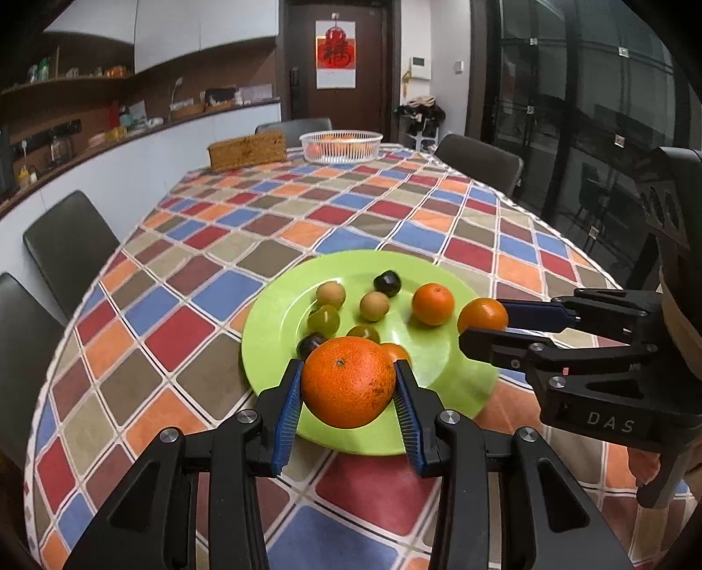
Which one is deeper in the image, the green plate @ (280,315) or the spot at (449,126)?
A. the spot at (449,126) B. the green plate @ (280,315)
A
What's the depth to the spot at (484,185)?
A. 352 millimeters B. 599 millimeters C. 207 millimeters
B
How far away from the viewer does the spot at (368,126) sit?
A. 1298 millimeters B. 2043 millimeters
B
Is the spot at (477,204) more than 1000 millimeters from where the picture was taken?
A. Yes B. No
B
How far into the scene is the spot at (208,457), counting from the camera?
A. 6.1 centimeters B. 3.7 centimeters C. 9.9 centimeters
A
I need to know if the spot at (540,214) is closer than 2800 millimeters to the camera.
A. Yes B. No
A
